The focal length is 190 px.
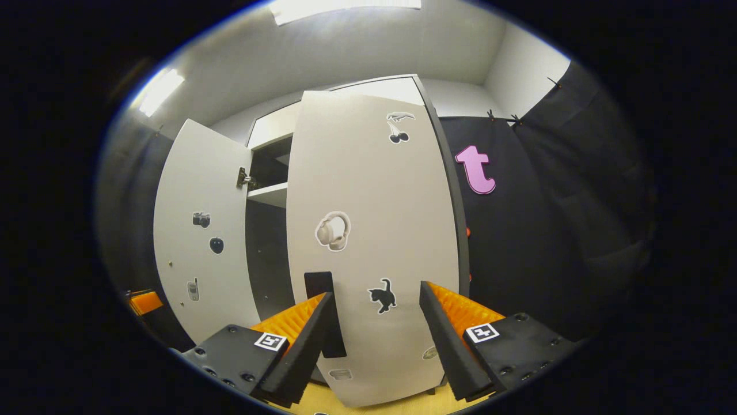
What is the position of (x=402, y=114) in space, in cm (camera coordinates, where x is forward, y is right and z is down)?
(32.9, 6.8, -22.8)

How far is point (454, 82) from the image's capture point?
4.475 feet

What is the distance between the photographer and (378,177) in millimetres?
296

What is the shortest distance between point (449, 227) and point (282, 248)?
54.4 centimetres

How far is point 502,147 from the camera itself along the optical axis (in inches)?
30.70

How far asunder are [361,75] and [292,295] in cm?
202.0

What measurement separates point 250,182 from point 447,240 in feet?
1.674

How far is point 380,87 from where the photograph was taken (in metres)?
0.390

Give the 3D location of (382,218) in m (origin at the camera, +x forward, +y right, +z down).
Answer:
(0.285, 0.019, 0.011)

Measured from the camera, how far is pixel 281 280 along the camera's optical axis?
1.787 ft

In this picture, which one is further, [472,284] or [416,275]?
[472,284]

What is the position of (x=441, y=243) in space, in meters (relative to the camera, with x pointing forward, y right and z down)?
(0.287, 0.120, 0.060)

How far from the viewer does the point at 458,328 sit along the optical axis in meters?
0.074

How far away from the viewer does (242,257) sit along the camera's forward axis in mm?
385

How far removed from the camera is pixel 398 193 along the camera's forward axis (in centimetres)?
29.5

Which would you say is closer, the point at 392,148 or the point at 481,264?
the point at 392,148

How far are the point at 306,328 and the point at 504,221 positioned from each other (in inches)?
37.08

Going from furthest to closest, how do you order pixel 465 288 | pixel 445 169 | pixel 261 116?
pixel 261 116
pixel 445 169
pixel 465 288

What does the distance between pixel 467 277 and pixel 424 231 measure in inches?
5.02

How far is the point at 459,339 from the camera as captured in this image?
0.063 metres

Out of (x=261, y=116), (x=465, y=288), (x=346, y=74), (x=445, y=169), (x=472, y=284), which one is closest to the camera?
(x=465, y=288)

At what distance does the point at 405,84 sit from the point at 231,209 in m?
0.587

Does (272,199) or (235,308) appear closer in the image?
(235,308)
